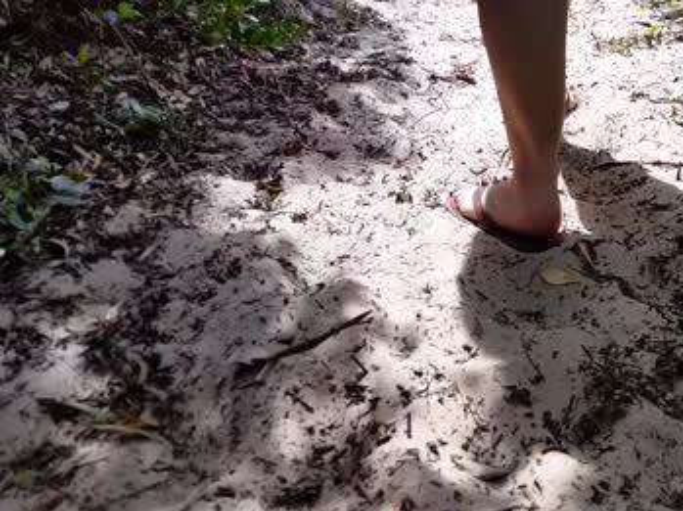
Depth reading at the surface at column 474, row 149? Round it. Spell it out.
Seven feet.
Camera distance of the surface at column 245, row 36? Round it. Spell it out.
Seven feet.
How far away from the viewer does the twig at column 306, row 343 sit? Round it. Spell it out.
Five feet.
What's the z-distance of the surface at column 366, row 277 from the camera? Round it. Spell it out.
Five feet.
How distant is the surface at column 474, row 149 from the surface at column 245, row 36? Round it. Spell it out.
Two feet.
